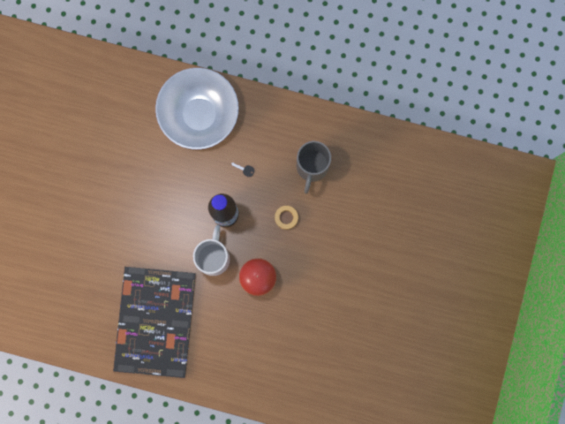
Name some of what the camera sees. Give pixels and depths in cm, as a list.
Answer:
- mug [312, 162]: 229.5 cm

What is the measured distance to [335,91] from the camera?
3.185m

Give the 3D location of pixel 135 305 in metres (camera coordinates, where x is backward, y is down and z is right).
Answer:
(-2.251, 0.207, -0.327)

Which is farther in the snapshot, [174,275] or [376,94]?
[376,94]

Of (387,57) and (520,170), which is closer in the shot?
(520,170)

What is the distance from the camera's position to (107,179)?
2.295 meters

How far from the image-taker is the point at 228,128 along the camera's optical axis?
89.29 inches

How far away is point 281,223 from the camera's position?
2265 mm

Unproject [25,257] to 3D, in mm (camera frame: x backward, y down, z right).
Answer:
(-2276, 102, -579)

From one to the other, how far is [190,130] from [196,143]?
4.6 cm

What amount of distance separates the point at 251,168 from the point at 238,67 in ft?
3.178

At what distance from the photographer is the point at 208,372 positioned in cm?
224.8

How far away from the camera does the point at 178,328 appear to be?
224.5cm

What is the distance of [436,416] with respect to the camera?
2.238 metres

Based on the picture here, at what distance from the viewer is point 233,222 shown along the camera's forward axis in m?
2.238

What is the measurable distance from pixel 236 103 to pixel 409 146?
40.5cm

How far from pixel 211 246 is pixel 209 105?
12.73 inches
